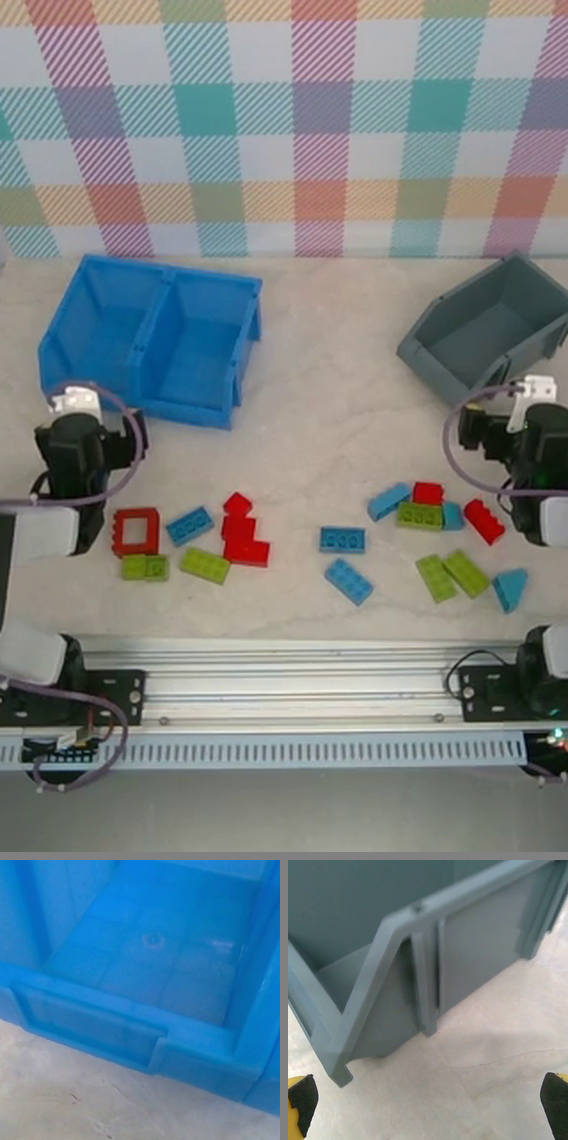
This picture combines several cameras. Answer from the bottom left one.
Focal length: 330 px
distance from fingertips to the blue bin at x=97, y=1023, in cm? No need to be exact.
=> 6
